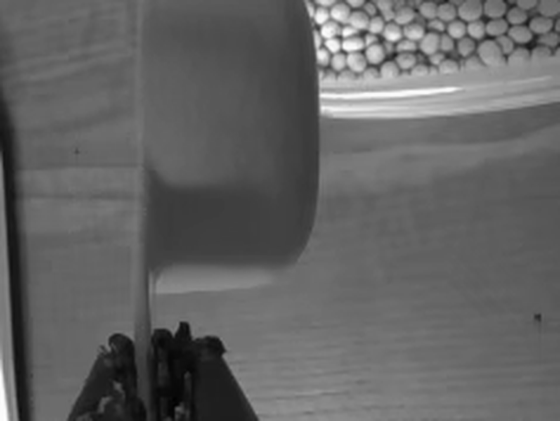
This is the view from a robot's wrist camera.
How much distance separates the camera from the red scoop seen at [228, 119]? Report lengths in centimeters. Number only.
9.7

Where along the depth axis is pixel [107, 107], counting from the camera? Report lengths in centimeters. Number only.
35.0

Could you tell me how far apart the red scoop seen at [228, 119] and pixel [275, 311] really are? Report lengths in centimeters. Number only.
23.5

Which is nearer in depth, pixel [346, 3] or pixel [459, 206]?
pixel [346, 3]

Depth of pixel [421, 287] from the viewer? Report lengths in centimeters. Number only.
31.3

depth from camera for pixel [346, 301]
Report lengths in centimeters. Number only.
32.0

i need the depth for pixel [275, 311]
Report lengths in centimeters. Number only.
32.6

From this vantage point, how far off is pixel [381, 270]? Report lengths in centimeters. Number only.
31.7

